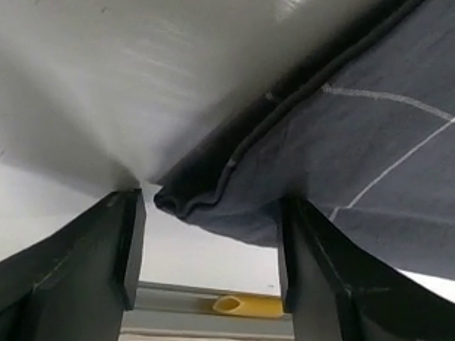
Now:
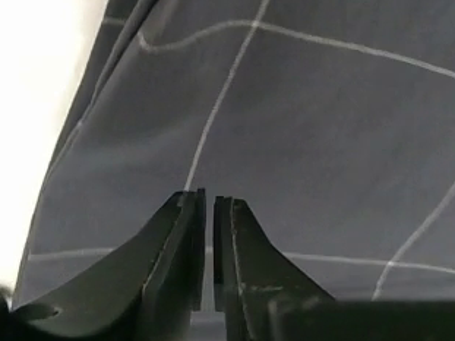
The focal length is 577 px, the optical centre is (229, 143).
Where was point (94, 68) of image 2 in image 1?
moved
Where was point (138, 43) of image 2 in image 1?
moved
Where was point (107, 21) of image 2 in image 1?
moved
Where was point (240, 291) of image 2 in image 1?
on the gripper
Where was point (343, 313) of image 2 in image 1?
on the gripper
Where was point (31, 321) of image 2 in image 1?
on the gripper
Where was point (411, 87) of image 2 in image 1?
out of view
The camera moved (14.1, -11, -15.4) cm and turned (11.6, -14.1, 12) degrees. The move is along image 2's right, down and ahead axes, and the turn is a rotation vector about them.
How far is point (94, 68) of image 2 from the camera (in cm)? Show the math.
In image 1: it moved, so can't triangulate
Depth ≈ 14.3 cm
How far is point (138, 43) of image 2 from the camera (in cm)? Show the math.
In image 1: it moved, so can't triangulate
Depth ≈ 12.7 cm
